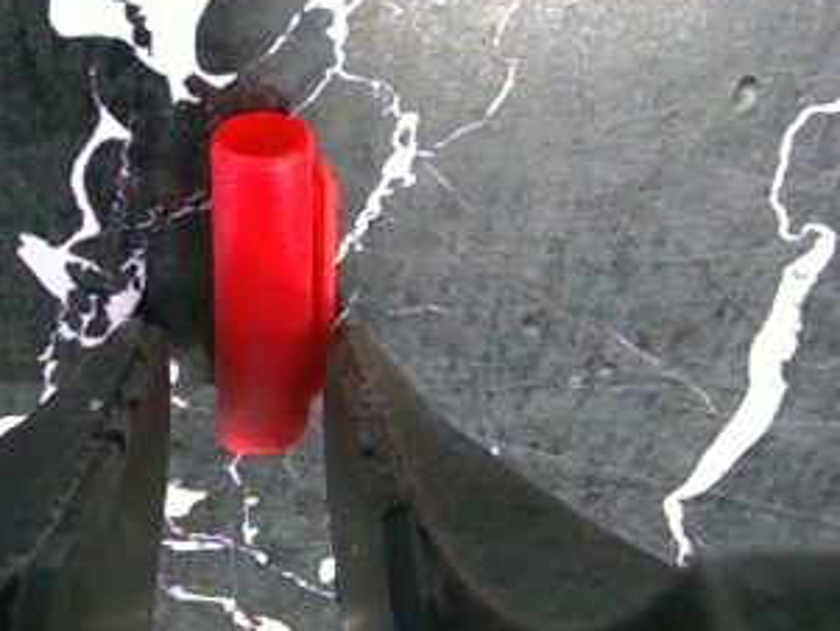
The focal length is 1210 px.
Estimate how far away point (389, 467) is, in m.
0.093
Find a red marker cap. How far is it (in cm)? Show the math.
Position in the image: (269, 180)
Edges: (216, 284), (333, 281)
Apparent span = sqrt((333 - 216)**2 + (284 - 281)**2) = 117 px
Real span ~ 1.3 cm
Depth = focal length * real span / apparent span = 1210 * 1.3 / 117 = 13.4 cm
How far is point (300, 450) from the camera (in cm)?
16.2
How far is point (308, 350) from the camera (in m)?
0.140
